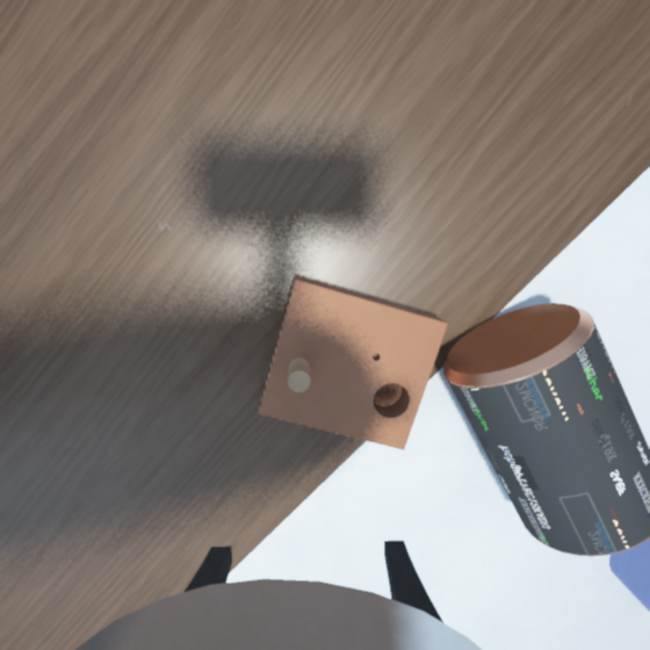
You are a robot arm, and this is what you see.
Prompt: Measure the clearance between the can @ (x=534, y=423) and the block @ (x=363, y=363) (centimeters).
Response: 0.6

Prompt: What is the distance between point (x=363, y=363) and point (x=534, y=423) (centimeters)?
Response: 8.4

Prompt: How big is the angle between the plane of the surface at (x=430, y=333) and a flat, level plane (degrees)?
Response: 0

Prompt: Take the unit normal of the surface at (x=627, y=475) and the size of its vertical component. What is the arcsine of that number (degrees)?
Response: 76

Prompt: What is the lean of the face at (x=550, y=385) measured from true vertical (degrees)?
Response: 82

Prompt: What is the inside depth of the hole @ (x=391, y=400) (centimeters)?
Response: 1.7

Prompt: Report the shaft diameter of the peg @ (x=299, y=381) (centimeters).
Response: 1.1

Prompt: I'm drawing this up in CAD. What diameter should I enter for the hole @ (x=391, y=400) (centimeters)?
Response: 2.0

